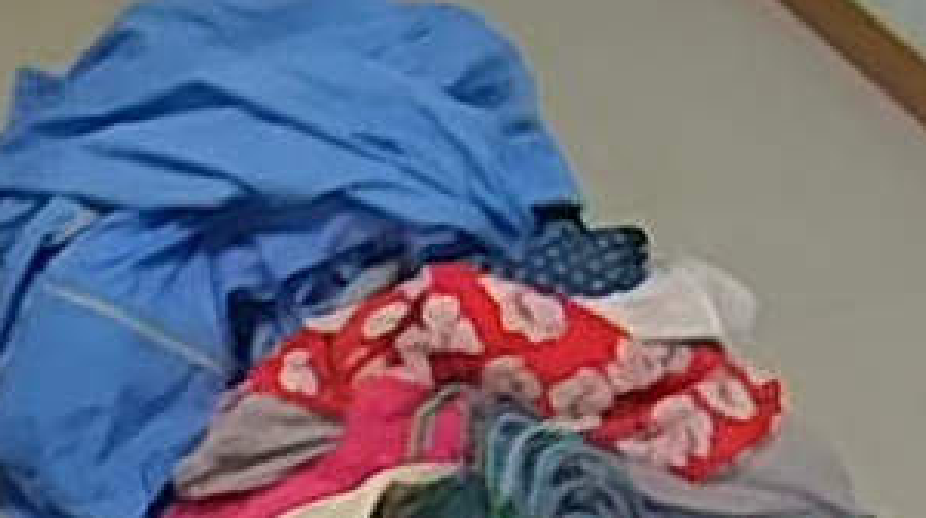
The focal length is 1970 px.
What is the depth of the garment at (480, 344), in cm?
136.0
